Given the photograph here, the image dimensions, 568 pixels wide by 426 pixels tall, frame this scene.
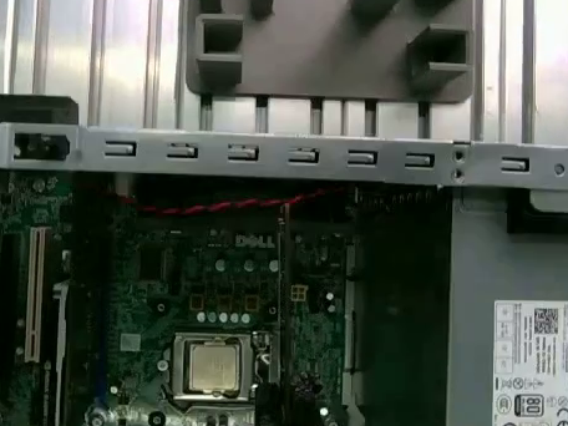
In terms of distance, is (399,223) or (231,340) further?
(231,340)

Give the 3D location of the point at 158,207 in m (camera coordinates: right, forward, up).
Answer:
(-0.084, 0.327, 0.004)

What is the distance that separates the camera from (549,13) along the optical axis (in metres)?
0.38

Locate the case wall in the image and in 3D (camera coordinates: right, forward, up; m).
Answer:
(232,151), at (-0.019, 0.179, 0.022)

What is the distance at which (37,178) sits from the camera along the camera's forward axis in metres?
0.32

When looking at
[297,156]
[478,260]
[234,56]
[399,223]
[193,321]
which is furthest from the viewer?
[193,321]

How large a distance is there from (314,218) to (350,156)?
0.522 feet

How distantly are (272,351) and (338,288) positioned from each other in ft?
0.20

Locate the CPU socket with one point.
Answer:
(208,366)

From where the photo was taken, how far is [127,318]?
0.33 metres

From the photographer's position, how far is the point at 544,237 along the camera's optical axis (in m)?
0.21

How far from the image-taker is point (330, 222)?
0.34 m

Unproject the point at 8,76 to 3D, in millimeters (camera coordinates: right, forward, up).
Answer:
(-193, 332, 96)

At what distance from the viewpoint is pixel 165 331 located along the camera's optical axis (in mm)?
328

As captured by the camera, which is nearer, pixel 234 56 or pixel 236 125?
pixel 234 56

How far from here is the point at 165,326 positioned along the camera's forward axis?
32.8 centimetres

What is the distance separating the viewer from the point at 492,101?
0.37 meters

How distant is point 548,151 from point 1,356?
0.33 m

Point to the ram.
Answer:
[280, 292]

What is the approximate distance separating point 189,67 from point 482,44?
215mm
